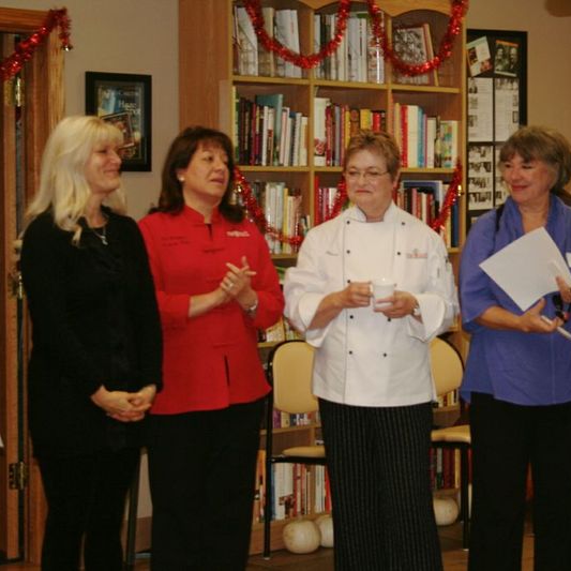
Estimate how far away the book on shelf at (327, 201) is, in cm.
546.5
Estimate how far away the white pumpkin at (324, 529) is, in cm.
535.5
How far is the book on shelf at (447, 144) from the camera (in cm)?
584.0
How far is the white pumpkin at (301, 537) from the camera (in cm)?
527.7
